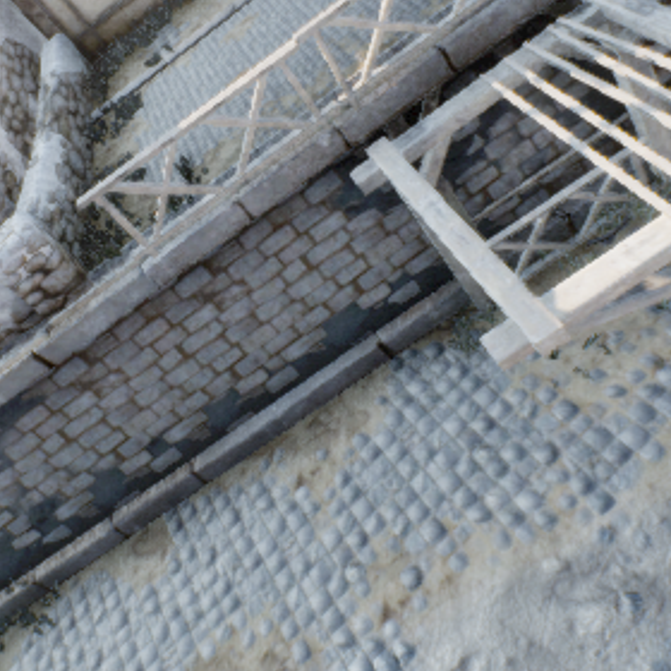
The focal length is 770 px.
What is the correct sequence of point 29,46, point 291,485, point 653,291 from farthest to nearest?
1. point 29,46
2. point 291,485
3. point 653,291

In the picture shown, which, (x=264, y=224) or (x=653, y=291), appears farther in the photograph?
(x=264, y=224)

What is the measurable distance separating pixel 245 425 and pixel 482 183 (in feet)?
14.9

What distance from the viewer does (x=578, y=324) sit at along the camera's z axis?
21.8ft

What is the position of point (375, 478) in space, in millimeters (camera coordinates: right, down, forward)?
(400, 1650, 10041)

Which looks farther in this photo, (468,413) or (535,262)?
(535,262)

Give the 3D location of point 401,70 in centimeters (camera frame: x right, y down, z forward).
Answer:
(74, -304, 858)

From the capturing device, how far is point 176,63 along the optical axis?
1152 centimetres

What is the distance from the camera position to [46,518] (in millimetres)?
10940

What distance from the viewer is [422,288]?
10504mm

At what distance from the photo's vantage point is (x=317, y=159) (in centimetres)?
878

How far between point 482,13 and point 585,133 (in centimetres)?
228

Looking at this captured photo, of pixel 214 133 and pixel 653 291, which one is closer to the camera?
pixel 653 291

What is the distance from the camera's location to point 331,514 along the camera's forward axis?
33.0 feet

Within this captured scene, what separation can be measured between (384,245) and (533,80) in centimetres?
293

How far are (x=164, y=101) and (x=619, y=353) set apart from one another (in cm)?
696

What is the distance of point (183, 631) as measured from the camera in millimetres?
10189

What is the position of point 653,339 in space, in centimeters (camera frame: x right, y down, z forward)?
(344, -7, 933)

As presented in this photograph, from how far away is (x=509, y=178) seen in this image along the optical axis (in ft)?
32.5

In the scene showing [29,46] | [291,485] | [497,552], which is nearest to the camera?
[497,552]

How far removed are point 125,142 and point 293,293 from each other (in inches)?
141

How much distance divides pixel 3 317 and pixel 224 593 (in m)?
4.40

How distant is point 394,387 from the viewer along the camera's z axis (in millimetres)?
10591
